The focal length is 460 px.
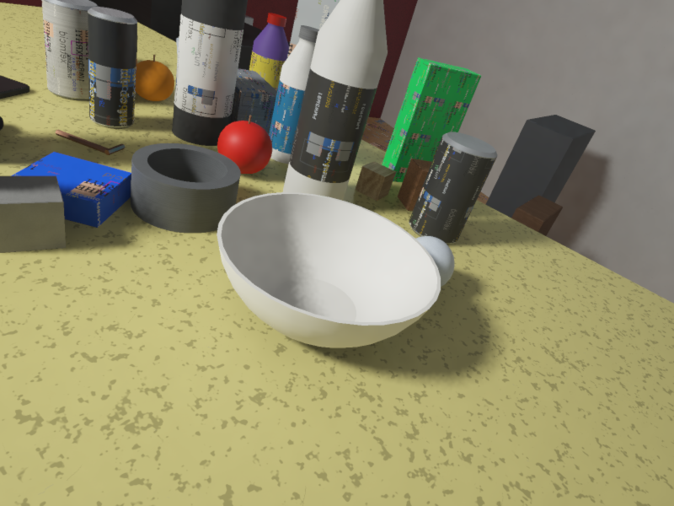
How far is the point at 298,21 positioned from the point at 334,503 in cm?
69.3

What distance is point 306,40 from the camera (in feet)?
1.908

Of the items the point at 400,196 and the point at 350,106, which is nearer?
the point at 350,106

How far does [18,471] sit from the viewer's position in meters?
0.232

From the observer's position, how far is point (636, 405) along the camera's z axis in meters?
0.407

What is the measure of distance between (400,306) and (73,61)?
0.546 m

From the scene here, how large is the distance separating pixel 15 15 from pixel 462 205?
0.963 meters

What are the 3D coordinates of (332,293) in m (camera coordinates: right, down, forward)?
(-0.004, 0.036, 0.420)

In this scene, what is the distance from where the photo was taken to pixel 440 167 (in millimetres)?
527

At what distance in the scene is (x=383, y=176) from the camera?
0.609 metres

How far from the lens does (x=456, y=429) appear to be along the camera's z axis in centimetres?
33.0

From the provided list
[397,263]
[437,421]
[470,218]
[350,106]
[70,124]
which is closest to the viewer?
[437,421]

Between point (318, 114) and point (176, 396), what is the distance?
0.324 meters

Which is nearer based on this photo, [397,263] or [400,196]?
[397,263]

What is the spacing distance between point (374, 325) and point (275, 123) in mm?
414

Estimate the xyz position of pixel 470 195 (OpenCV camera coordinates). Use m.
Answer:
(0.153, -0.066, 0.531)

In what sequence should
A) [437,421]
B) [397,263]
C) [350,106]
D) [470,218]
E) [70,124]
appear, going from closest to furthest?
[437,421] → [397,263] → [350,106] → [70,124] → [470,218]

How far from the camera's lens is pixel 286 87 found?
0.601 metres

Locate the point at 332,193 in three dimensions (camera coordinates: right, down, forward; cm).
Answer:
(-0.5, -7.0, 54.5)

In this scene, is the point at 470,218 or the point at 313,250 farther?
the point at 470,218

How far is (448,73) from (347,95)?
8.67 inches

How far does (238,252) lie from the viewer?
384 millimetres

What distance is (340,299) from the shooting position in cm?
41.4
